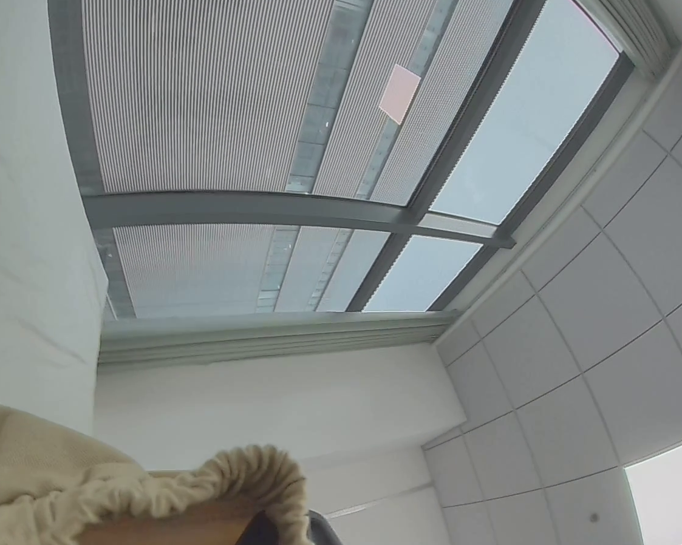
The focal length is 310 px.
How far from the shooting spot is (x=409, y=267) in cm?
221.3

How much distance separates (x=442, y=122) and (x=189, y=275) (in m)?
1.47

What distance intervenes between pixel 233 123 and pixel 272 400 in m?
1.65

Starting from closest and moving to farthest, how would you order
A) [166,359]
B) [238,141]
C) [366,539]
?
[238,141] → [166,359] → [366,539]

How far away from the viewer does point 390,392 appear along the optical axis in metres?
2.38

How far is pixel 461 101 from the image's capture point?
1429 millimetres

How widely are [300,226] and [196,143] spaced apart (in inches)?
24.22

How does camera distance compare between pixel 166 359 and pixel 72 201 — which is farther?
pixel 166 359

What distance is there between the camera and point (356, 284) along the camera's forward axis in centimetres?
216.7

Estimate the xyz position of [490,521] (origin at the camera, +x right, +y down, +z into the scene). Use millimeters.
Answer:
(1386, 1989, 2050)

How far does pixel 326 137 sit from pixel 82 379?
1375 mm

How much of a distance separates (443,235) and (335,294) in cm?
78.5

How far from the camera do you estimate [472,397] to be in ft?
8.17

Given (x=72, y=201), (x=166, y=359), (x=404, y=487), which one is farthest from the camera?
(x=404, y=487)

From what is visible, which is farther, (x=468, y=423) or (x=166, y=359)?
(x=468, y=423)

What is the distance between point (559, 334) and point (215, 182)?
2221 millimetres

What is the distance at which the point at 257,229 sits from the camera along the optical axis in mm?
1511

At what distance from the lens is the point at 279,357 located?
7.171ft

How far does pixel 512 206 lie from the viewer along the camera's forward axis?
2.18 meters

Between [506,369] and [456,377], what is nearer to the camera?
[506,369]

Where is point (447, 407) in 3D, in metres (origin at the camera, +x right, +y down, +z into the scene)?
(0.949, 1.109, 2.514)

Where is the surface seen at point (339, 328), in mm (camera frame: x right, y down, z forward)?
(-8, 379, 2167)

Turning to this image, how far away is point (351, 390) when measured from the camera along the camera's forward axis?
88.47 inches
